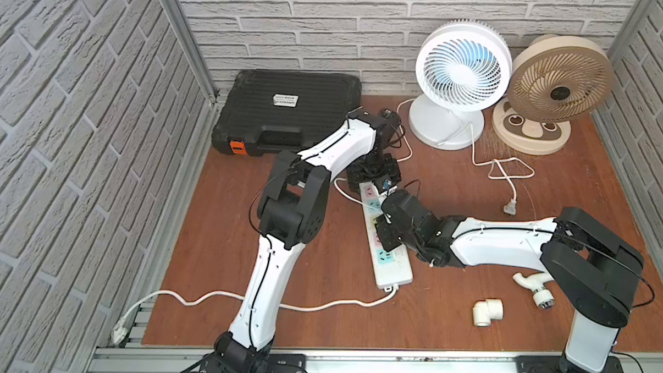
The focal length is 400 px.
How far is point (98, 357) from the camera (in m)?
0.790
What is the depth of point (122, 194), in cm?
84.2
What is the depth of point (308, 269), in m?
0.885
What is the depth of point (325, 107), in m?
1.090
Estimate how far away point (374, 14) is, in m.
1.060
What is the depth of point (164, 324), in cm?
81.8
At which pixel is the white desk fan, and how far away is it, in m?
(464, 67), 0.904 m
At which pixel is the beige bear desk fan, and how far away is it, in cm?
(557, 81), 91.8 cm
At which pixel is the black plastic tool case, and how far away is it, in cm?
(264, 113), 109.9 cm
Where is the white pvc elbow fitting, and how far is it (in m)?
(485, 311), 0.809 m
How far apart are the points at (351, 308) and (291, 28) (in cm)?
72.4
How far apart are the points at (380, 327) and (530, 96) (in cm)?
62.2
